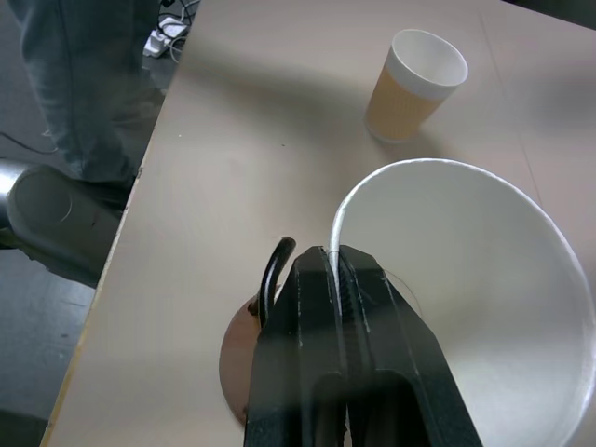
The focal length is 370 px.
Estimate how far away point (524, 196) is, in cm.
11.2
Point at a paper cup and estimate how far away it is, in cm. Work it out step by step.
Location: (425, 67)
Endpoints: (399, 140), (437, 36)
Apparent size = sqrt((437 - 399)^2 + (140 - 36)^2) = 111 px
True size: about 10.0 cm
Distance = focal length * true size / apparent size = 370 * 10.0 / 111 = 33.3 cm
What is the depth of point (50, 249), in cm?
38.8
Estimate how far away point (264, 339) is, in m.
0.065
